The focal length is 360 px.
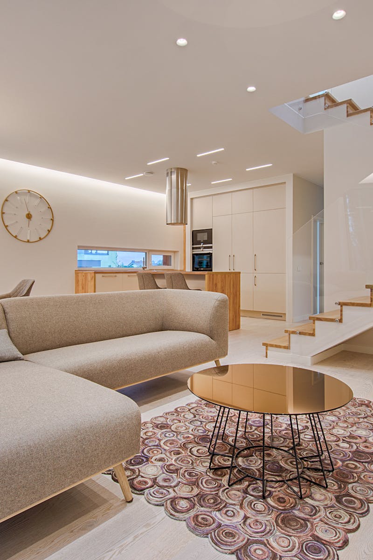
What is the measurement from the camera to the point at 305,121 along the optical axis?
15.4 feet

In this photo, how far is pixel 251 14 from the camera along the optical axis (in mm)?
2473

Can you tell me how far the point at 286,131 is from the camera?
458 cm

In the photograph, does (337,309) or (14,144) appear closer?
(337,309)

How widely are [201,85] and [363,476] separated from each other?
3.32 metres

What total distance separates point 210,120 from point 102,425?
149 inches

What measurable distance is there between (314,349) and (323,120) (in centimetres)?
284

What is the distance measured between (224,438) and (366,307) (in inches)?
88.7

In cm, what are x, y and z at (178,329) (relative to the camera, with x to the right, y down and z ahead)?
(-7, 44, 320)

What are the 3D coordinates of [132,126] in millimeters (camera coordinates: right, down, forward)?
(-655, -1846, 4395)

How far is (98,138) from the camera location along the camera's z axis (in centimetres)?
479

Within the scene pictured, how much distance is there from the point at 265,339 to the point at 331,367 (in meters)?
1.35

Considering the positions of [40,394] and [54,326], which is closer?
[40,394]

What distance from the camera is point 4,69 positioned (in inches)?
124

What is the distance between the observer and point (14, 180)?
5.93m

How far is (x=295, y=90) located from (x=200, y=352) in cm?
268

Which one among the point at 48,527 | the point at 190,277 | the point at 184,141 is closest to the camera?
the point at 48,527

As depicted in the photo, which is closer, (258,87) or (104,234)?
(258,87)

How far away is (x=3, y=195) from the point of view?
19.0 ft

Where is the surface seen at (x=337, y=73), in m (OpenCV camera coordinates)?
(1.35, -1.84, 3.26)

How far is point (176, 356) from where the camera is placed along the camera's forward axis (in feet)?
8.63

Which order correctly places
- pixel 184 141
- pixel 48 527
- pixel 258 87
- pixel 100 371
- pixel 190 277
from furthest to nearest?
1. pixel 190 277
2. pixel 184 141
3. pixel 258 87
4. pixel 100 371
5. pixel 48 527

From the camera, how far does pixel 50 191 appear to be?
638cm
